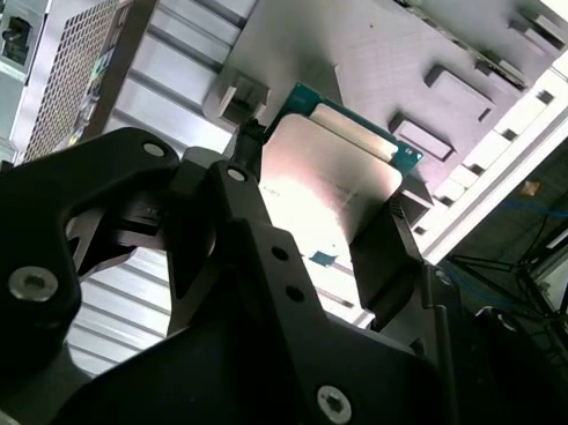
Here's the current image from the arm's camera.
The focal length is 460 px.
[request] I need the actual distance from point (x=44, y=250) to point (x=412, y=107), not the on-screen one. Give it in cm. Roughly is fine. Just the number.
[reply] 35
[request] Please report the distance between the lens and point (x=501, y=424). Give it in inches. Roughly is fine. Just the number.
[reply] 3
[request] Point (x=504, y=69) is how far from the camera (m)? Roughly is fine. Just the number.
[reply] 0.34
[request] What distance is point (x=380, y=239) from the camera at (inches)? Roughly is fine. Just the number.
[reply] 6
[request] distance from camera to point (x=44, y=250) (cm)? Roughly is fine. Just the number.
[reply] 7
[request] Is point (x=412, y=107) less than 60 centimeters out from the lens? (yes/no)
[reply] Yes.
